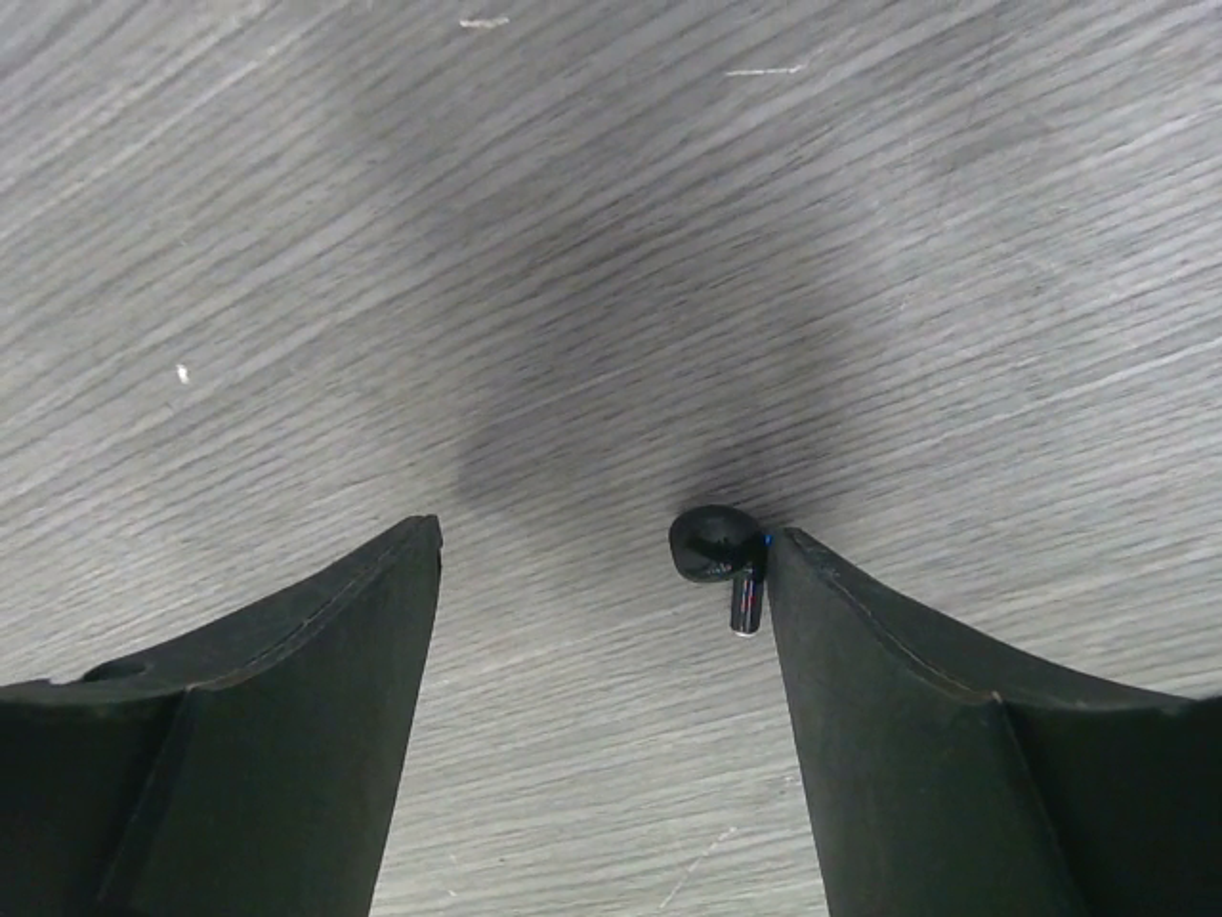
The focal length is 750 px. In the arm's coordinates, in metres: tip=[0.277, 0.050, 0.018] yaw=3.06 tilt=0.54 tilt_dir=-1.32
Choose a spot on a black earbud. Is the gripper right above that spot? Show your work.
Black earbud: at (718, 545)
Spot straight below the gripper: (606, 532)
Gap right in the picture ≈ 0.024 m
Gap up in the picture ≈ 0.003 m
Picture right, in the arm's axes = (cos(yaw), sin(yaw)) = (cos(3.06), sin(3.06)) = (-0.997, 0.082)
Picture up, in the arm's axes = (-sin(yaw), cos(yaw)) = (-0.082, -0.997)
Move = gap right · picture right + gap up · picture up = 0.024 · (-0.997, 0.082) + 0.003 · (-0.082, -0.997) = (-0.024, -0.001) m
New position = tip + move = (0.277, 0.050) + (-0.024, -0.001) = (0.253, 0.049) m
Distance to move = √((-0.024)² + (-0.001)²) = 0.024 m
Lined up (within 0.02 m)? 0.024 ≥ 0.02, so no
